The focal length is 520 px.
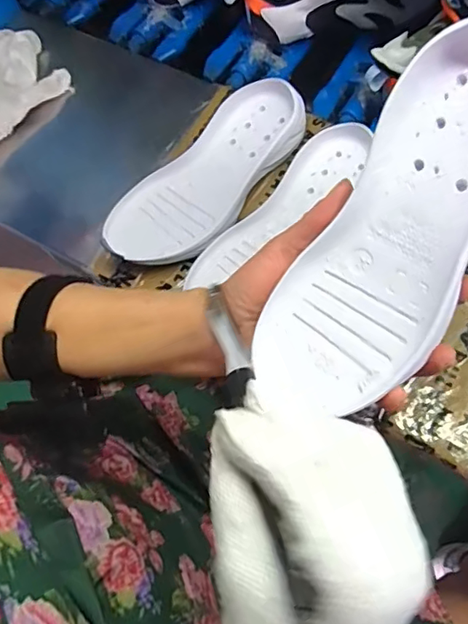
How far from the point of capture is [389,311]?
0.905ft

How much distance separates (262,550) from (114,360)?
0.17 m

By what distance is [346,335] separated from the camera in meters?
0.29

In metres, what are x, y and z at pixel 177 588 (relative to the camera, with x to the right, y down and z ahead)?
(-0.039, 0.202, 0.391)

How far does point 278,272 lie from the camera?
30.0 centimetres

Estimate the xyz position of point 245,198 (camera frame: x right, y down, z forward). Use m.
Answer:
(0.013, -0.106, 0.478)

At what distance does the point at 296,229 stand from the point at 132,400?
0.31 meters

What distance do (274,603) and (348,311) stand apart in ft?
0.50

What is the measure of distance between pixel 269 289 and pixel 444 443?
19.6 cm

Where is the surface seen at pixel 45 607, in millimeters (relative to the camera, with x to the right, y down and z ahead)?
(-83, 133, 249)

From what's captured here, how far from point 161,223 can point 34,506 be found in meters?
0.25

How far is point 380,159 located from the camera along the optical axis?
0.26 m

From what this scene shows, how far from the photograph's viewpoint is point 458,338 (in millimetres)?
407

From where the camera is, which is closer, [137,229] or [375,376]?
[375,376]

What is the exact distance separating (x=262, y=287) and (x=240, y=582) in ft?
0.51

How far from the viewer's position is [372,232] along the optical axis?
27.7 centimetres

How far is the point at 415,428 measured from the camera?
0.39m

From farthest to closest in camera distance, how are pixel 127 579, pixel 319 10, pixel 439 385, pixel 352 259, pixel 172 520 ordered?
pixel 319 10 → pixel 172 520 → pixel 439 385 → pixel 127 579 → pixel 352 259

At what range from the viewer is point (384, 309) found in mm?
278

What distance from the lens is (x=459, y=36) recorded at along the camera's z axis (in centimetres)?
23.2

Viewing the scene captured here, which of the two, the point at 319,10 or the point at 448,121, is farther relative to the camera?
the point at 319,10

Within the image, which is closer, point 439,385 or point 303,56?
point 439,385

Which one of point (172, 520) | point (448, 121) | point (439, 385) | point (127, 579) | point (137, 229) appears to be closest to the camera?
point (448, 121)
